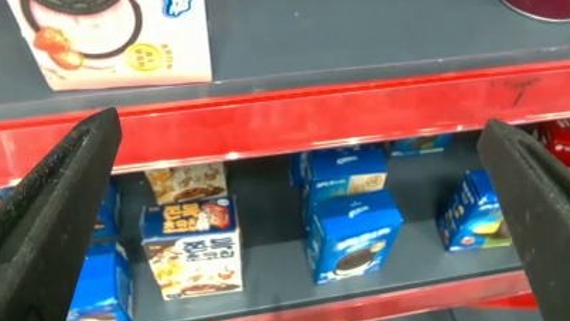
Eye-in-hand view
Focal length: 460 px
Quick one: depth of the surface at x=86, y=197, in inches? 4.0
Work out whether the red shelf lip at x=376, y=106 or the surface at x=163, y=253 is the more distant one. surface at x=163, y=253
Which is closer: the surface at x=467, y=20, the surface at x=234, y=303? surface at x=467, y=20
Estimate the true distance between the surface at x=234, y=303 and the surface at x=333, y=314. Answer in inches. 5.5
Depth reading at the surface at x=57, y=67, in inches? 9.9
What's the distance from my viewpoint to the surface at x=252, y=27, in inches? 11.8
For the log: distance between the red shelf lip at x=376, y=106 and the surface at x=86, y=197, in inches? 9.0
